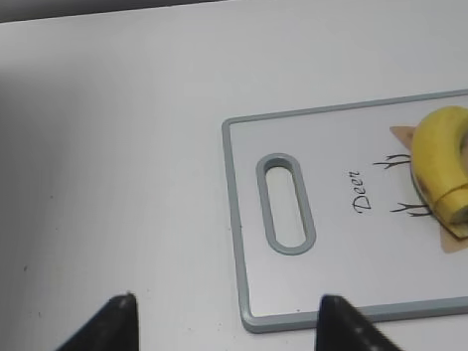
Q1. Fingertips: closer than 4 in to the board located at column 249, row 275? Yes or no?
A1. No.

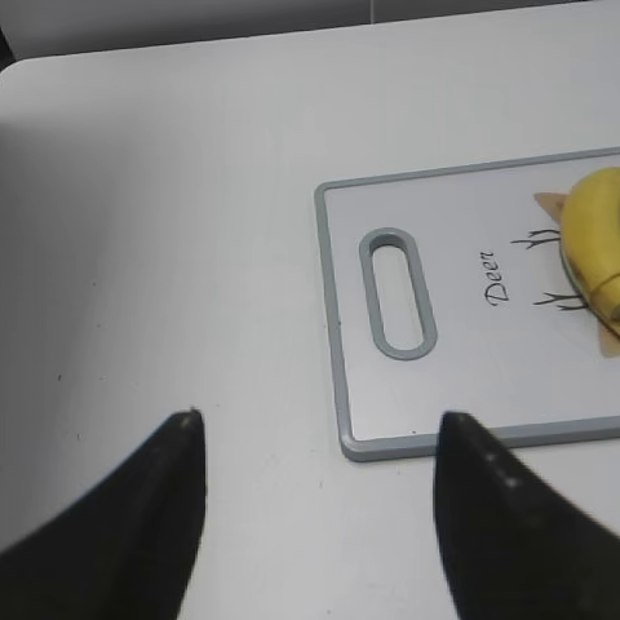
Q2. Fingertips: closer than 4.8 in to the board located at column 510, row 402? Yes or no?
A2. No.

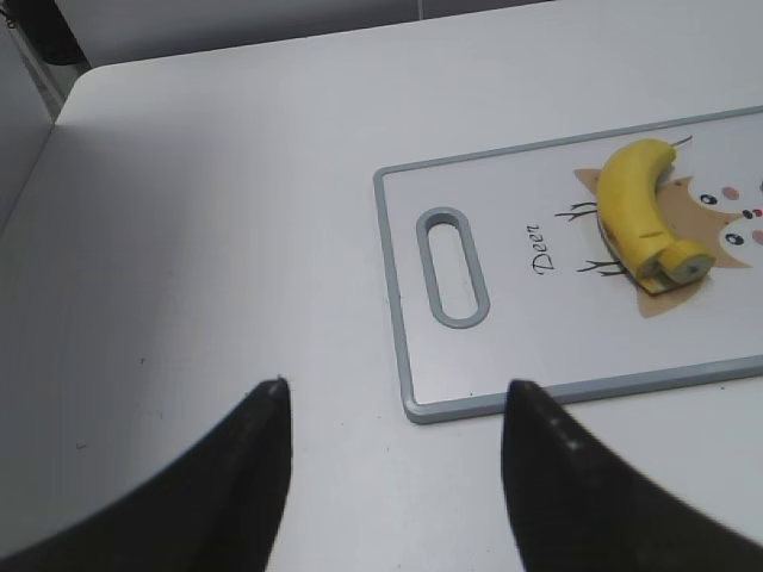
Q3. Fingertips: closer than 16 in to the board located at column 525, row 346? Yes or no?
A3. Yes.

